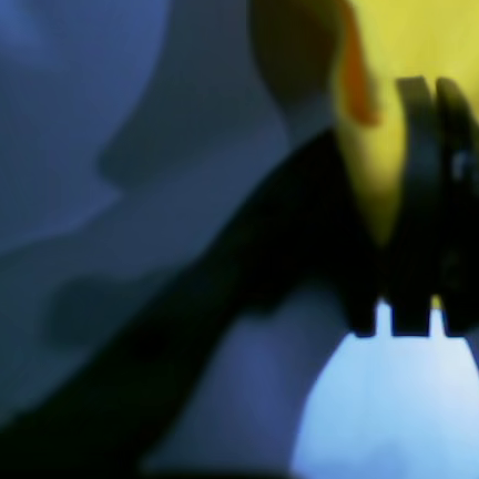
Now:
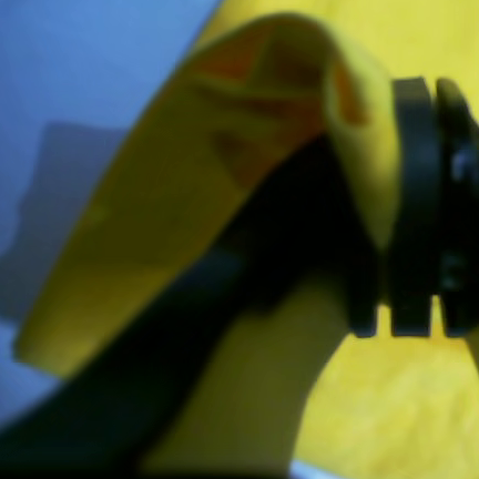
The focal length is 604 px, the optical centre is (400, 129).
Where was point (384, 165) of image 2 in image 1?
moved
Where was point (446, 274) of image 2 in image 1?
on the gripper
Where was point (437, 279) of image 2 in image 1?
on the gripper
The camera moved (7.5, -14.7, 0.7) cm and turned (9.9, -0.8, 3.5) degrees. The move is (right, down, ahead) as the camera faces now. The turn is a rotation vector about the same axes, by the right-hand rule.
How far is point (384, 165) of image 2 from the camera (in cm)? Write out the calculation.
In image 1: it moved, so can't triangulate
Estimated depth ≈ 9.0 cm
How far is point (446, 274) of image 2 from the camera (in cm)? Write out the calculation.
In image 1: it moves with the camera, so can't triangulate
Estimated depth ≈ 9.5 cm
